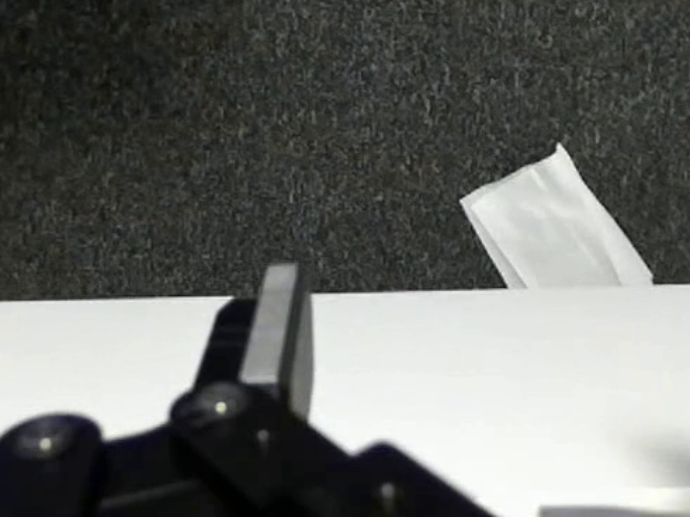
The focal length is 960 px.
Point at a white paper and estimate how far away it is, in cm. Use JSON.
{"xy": [552, 238], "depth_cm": 106.2}
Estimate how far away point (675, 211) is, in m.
1.096
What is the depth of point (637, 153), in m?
1.080
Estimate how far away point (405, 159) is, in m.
1.049
